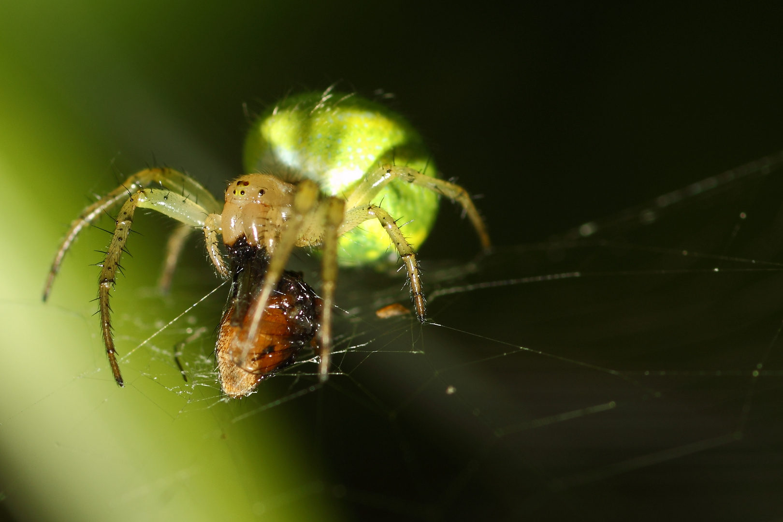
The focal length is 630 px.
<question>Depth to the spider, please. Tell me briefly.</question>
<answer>It's about 15 millimetres away.</answer>
